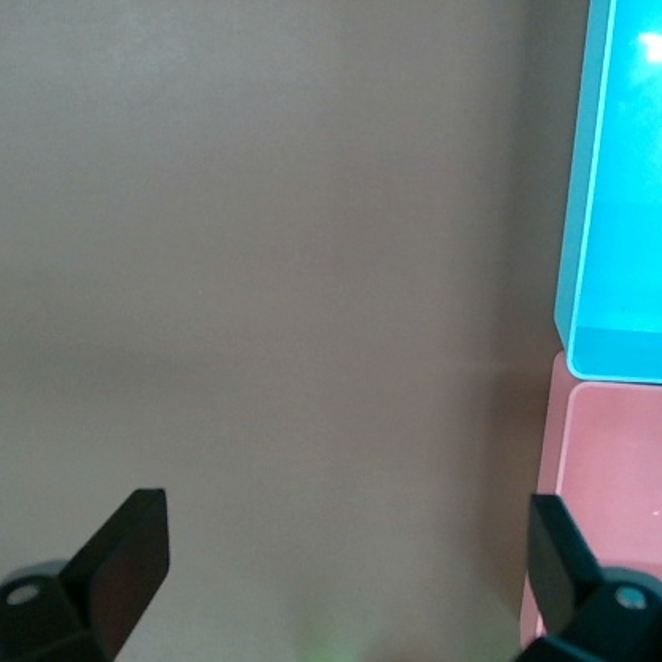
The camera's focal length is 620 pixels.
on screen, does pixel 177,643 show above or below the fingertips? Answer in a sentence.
Pixel 177,643 appears below the fingertips in the frame.

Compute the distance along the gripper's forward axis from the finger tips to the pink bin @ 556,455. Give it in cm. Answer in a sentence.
Along the gripper's pointing direction, the pink bin @ 556,455 lies ahead of the fingertips by 32.0 cm.

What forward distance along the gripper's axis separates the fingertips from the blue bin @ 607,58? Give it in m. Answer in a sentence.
Along the gripper's pointing direction, the blue bin @ 607,58 lies ahead of the fingertips by 0.259 m.

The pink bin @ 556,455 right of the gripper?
yes

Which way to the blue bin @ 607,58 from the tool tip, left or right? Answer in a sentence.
To line up with the blue bin @ 607,58, the gripper must shift right.

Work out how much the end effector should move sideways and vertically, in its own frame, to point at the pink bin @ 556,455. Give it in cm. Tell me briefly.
Shift 14.5 cm right and 11.9 cm down.

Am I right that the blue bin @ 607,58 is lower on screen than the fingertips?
No.

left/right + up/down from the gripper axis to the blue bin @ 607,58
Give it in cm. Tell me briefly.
Shift 15.3 cm right and 17.8 cm up.

